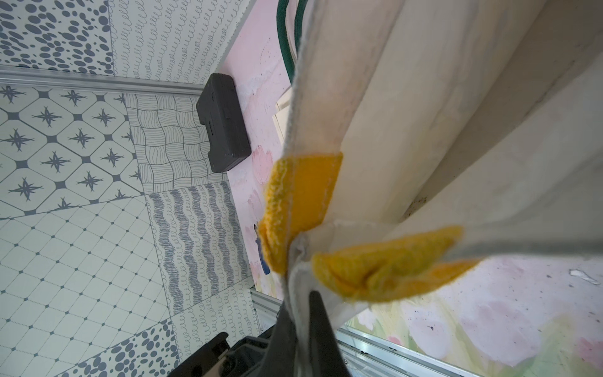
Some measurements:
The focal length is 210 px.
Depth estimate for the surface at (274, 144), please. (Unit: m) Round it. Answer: It's about 0.52 meters away.
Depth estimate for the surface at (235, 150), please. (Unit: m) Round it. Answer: It's about 0.58 meters away.
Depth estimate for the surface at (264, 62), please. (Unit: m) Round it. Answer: It's about 0.50 meters away.
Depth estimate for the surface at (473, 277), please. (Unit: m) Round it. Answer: It's about 0.26 meters away.
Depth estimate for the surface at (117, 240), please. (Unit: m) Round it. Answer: It's about 0.59 meters away.
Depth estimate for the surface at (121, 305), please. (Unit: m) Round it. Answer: It's about 0.57 meters away.
